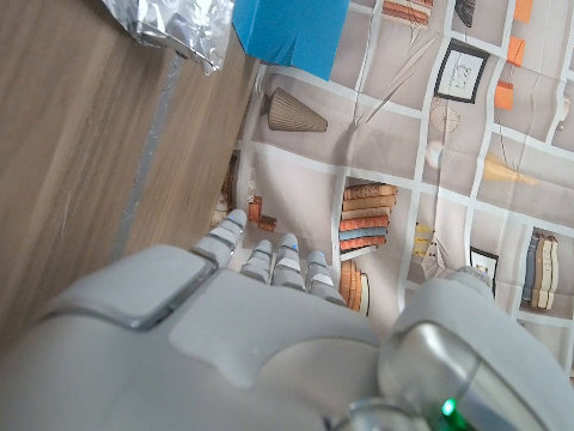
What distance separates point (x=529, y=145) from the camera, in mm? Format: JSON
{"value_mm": 532}
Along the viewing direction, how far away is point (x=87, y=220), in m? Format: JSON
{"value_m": 0.215}
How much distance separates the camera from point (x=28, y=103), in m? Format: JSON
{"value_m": 0.153}
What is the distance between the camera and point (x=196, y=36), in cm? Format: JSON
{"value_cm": 19.6}
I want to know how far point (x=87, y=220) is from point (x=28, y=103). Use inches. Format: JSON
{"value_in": 3.3}
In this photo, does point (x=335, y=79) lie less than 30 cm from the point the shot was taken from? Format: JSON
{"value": false}
